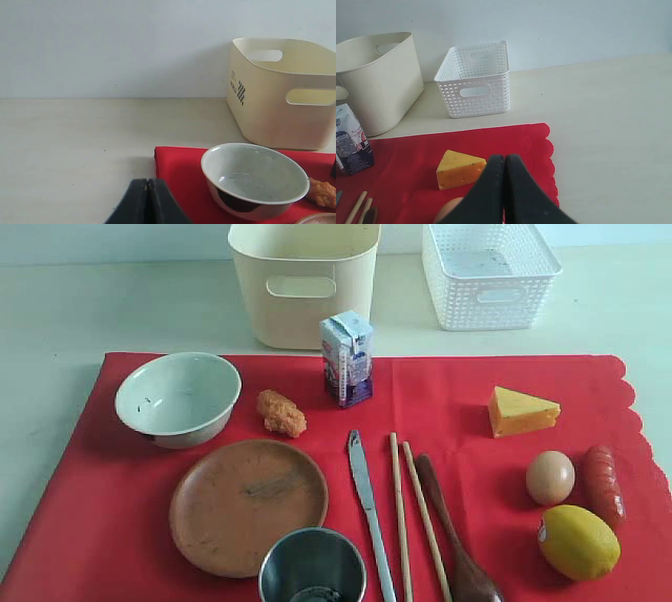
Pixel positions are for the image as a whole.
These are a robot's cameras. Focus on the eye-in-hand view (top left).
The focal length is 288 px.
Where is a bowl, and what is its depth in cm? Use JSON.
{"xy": [253, 179], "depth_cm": 39.2}
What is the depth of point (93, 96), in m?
0.665
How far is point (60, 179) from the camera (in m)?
0.424
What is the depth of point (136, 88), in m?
0.660
